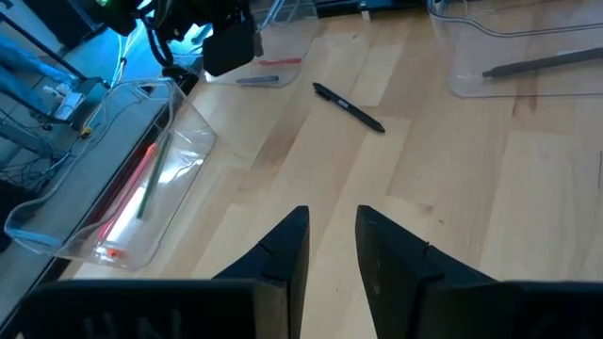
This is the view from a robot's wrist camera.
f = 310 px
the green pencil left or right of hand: left
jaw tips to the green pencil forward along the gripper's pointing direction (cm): 35.3
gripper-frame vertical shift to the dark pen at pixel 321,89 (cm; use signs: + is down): -1.9
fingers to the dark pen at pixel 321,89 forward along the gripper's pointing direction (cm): 34.2
